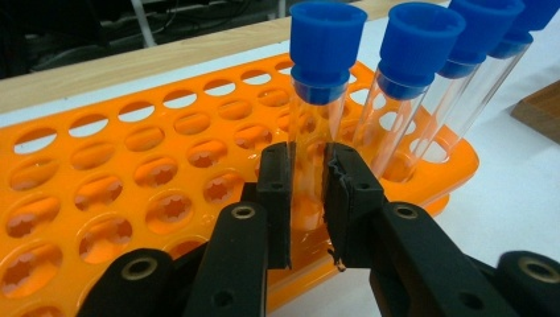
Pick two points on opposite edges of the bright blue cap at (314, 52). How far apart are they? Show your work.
True size ≈ 1.3 cm
Edges: (291, 52), (355, 54)
Size in pixels = √((355 - 291)² + (54 - 52)²) = 64 px
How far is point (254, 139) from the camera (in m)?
0.134
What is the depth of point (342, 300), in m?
0.132
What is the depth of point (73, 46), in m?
1.515
